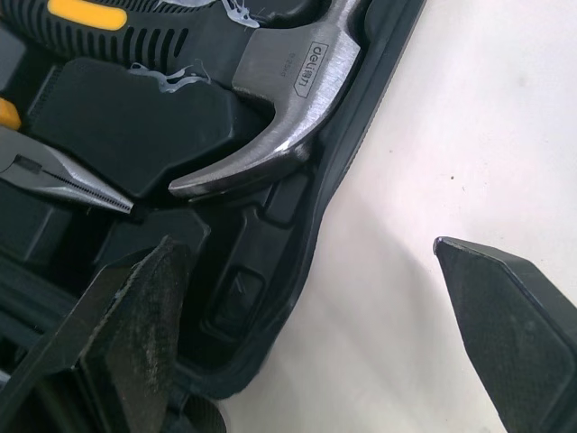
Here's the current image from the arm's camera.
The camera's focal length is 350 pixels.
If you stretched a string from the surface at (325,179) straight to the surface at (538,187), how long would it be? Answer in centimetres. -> Approximately 7.0 centimeters.
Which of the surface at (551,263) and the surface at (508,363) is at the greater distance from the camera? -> The surface at (551,263).
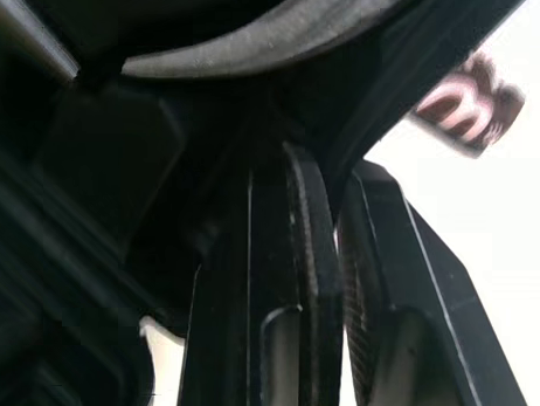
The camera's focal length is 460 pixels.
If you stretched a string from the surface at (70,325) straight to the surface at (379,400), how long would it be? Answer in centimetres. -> Approximately 8.1 centimeters.
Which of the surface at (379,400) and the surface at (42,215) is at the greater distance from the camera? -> The surface at (42,215).
